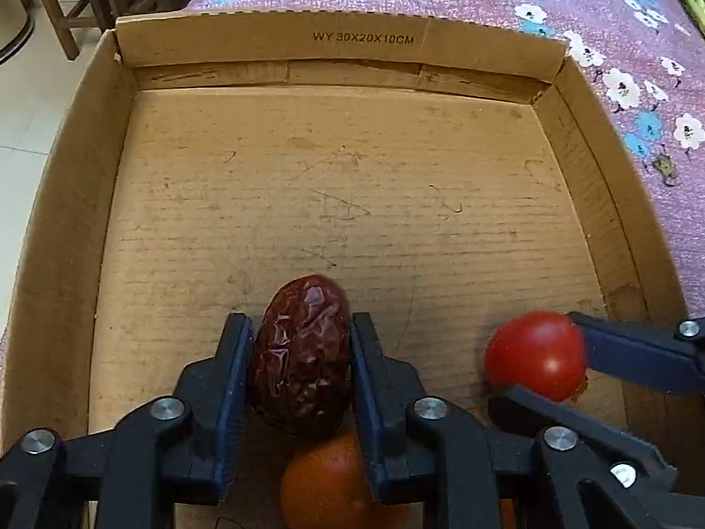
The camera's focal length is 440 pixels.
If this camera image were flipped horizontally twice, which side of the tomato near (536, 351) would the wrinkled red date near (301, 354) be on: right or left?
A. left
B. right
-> A
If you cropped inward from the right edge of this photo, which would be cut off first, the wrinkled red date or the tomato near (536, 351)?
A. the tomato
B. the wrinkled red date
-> A
